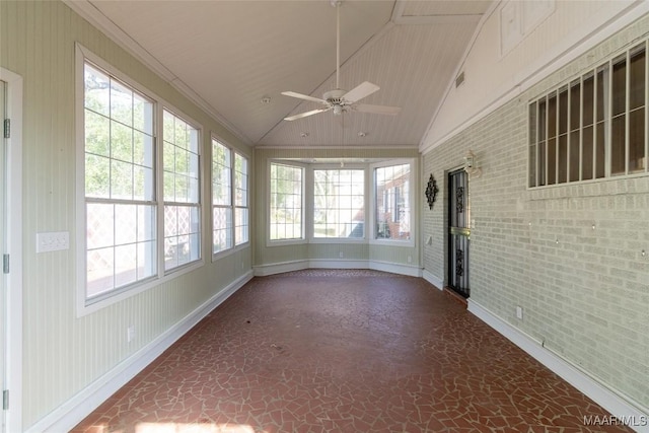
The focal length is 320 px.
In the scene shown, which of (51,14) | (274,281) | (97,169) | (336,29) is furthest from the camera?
(274,281)

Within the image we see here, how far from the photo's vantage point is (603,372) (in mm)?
2324

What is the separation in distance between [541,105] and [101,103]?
3826 millimetres

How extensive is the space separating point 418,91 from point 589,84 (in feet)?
10.1

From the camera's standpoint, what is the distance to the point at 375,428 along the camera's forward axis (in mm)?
2088

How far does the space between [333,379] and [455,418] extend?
95cm

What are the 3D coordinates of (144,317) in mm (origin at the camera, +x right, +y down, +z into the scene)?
(-1642, 925, 2951)

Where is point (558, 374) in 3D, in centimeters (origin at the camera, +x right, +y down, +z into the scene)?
(197, 133, 273)

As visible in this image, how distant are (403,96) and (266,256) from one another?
4117mm

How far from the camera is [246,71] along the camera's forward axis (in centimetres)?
384

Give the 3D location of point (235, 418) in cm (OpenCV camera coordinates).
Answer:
(-60, 136, 219)

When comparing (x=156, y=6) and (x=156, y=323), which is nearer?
(x=156, y=6)

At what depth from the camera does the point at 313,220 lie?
303 inches

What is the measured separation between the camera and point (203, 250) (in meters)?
4.25

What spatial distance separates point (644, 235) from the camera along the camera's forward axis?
202 centimetres

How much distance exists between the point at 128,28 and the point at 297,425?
10.6 ft

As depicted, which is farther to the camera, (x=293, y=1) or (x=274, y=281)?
(x=274, y=281)

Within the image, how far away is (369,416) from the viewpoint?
2.21m

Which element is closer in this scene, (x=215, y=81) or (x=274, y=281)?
(x=215, y=81)

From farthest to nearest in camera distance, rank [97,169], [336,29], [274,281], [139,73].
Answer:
[274,281] → [336,29] → [139,73] → [97,169]

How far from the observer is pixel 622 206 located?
217 centimetres

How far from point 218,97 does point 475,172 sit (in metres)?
3.47

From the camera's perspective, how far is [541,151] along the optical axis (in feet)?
10.1
